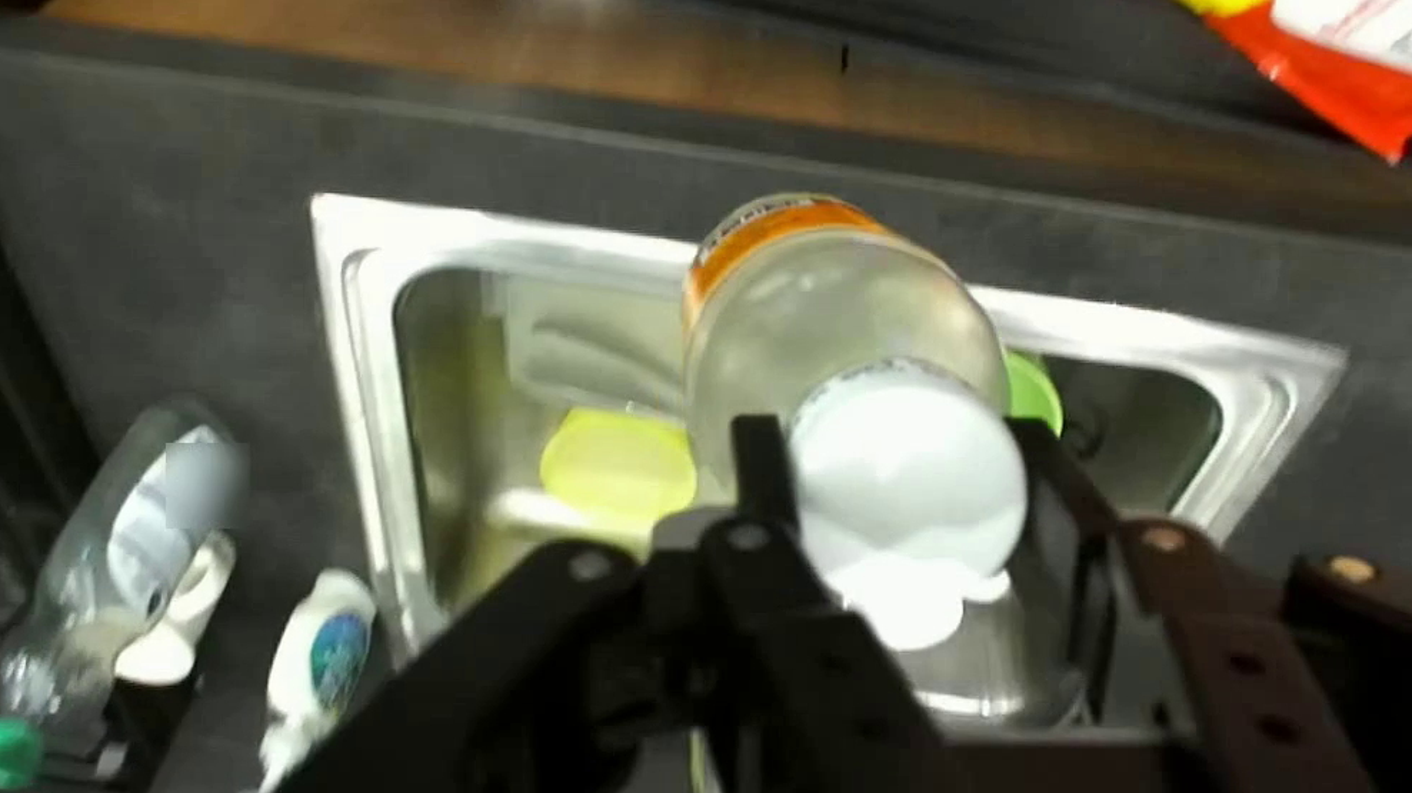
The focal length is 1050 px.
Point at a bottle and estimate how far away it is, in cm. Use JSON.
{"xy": [155, 505], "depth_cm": 62.0}
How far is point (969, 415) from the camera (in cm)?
15.2
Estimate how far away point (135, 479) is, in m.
0.616
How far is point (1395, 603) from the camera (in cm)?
11.3
